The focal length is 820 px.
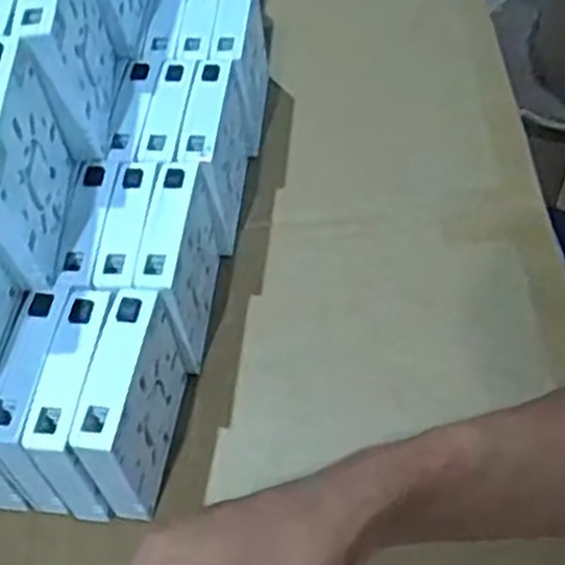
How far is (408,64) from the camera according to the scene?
0.71 meters

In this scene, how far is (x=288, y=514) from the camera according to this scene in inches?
12.53

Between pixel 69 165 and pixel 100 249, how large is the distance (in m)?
0.06

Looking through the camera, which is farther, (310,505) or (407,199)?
(407,199)

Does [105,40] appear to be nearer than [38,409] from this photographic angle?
No

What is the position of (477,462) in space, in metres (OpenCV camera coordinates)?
(0.084, 0.077, 0.347)

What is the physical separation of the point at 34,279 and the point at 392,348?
20.3 cm

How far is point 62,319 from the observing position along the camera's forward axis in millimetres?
395

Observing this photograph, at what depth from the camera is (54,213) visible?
422 mm

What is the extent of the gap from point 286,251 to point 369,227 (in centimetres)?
5.7

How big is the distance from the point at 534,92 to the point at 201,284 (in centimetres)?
85.3

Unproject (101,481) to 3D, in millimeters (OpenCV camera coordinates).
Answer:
(-85, 93, 383)

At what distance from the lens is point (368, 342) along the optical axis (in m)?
0.48

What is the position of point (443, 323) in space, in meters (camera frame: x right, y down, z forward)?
(0.095, 0.025, 0.479)

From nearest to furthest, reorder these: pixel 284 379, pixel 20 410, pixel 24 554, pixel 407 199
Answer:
pixel 20 410 < pixel 24 554 < pixel 284 379 < pixel 407 199

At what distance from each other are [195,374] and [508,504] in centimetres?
19.3

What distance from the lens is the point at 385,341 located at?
1.561 ft

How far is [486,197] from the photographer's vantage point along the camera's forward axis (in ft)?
1.74

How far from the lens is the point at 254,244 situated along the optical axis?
0.52 metres

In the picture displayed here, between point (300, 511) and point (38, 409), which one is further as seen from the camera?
point (38, 409)

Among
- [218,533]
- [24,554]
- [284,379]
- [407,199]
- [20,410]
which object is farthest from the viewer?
[407,199]

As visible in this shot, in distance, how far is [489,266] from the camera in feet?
1.64

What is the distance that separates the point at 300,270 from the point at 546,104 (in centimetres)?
80.5
